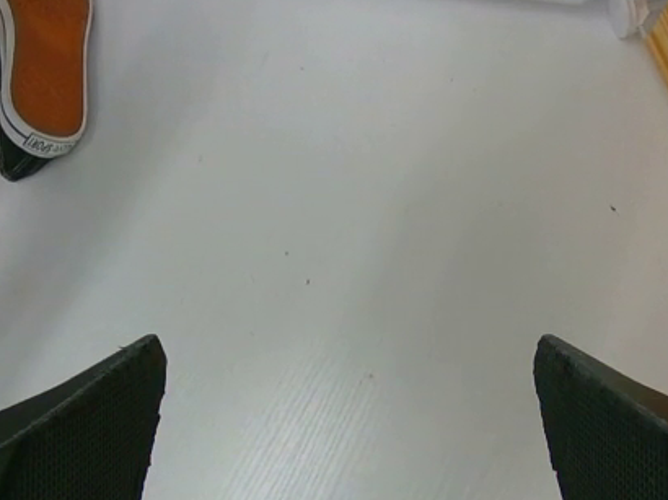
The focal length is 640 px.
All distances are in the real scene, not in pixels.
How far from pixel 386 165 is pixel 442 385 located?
16.9 cm

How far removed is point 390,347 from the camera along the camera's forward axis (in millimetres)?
429

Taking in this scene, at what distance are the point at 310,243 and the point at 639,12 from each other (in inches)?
11.29

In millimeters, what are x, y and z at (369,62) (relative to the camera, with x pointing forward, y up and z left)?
(515, 151, -28)

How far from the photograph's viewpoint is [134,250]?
1.672ft

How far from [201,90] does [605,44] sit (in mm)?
326

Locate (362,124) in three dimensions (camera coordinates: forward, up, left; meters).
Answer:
(0.496, 0.097, -0.022)

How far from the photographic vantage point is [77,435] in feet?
0.33

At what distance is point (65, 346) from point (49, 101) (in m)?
0.20

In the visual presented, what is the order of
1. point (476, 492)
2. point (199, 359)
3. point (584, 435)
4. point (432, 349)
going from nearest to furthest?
point (584, 435) < point (476, 492) < point (432, 349) < point (199, 359)

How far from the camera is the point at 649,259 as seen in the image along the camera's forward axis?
40.6cm

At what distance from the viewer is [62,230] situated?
535 mm

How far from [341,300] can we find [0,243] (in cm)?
30.7

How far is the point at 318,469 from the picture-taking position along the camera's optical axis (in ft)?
1.36

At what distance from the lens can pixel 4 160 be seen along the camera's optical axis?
0.55 metres

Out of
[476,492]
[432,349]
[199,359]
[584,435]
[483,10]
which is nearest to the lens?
[584,435]

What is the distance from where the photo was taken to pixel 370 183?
476 millimetres

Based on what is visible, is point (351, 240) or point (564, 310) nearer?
point (564, 310)

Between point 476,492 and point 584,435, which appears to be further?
point 476,492

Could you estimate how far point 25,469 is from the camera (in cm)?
8.6

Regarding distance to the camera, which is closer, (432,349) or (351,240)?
(432,349)

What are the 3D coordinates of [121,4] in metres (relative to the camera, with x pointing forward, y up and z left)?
(0.610, 0.233, 0.201)

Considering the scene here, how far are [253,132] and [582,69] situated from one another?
258 millimetres
